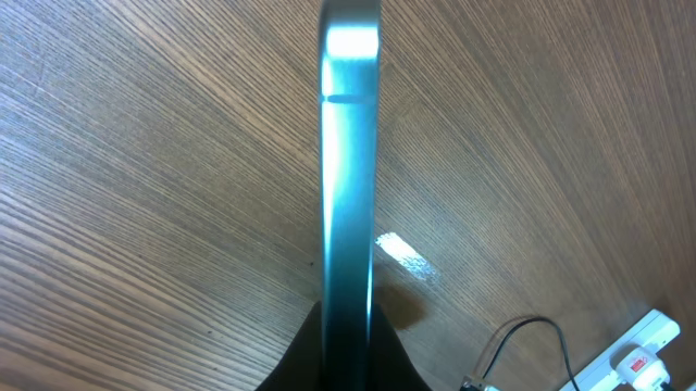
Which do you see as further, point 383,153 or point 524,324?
point 524,324

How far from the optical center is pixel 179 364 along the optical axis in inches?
11.53

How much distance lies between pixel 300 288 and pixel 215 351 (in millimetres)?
91

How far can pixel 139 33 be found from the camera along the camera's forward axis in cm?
19.8

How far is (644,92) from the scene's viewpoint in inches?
13.02

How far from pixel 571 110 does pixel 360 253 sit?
33.1 centimetres

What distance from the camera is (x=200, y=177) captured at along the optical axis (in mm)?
239

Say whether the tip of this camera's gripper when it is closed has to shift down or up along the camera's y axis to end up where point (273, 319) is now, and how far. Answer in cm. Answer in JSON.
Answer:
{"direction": "down", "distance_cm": 7.3}

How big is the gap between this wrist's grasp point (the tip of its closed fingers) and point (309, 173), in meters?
0.176

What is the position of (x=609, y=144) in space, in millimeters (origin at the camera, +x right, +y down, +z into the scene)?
(257, -51, 344)

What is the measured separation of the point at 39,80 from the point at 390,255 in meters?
0.268

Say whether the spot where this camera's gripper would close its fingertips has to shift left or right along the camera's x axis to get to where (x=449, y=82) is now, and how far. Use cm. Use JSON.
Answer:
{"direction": "right", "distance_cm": 7.7}

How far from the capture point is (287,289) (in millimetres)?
295

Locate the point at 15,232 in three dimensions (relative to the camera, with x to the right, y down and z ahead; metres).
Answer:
(-0.209, 0.023, 0.219)

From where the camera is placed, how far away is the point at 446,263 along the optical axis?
0.338 meters

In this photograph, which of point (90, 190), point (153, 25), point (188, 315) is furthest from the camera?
point (188, 315)

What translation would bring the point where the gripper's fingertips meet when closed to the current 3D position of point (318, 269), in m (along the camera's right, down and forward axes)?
(-0.025, 0.028, 0.202)

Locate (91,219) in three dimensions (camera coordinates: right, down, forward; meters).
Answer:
(-0.168, 0.015, 0.229)

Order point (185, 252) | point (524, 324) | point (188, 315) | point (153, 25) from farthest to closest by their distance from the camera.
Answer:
point (524, 324) > point (188, 315) > point (185, 252) > point (153, 25)

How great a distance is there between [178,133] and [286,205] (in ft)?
0.290

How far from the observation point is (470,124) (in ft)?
0.941

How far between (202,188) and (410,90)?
164mm

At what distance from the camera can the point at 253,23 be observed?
21.3 centimetres

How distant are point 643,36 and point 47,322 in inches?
20.72

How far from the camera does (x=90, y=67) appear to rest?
0.648 ft

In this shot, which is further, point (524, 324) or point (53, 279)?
point (524, 324)

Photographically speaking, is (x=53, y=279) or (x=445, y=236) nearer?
(x=53, y=279)
